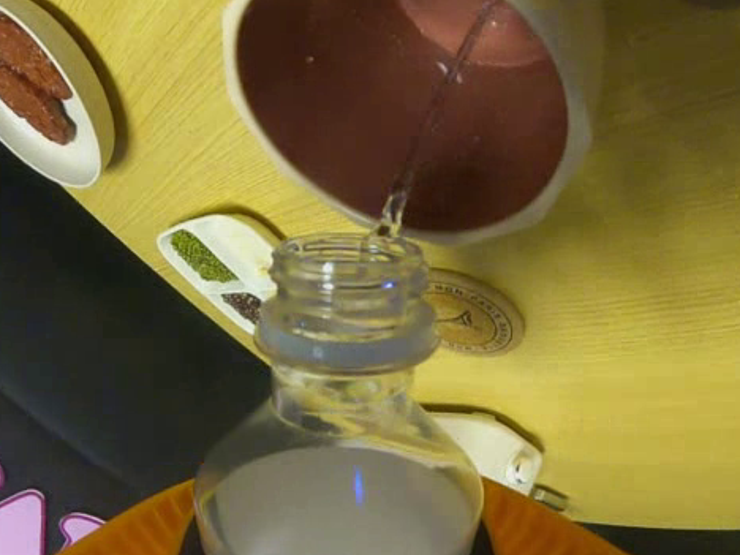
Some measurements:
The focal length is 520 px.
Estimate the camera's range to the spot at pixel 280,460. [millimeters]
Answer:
about 87 mm
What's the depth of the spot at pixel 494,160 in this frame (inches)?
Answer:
about 5.4 in
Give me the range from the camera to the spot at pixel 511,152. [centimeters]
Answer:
about 13.5 cm
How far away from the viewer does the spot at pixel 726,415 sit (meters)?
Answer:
about 0.313 m
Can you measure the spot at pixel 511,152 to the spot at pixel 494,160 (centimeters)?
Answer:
about 0.6 cm
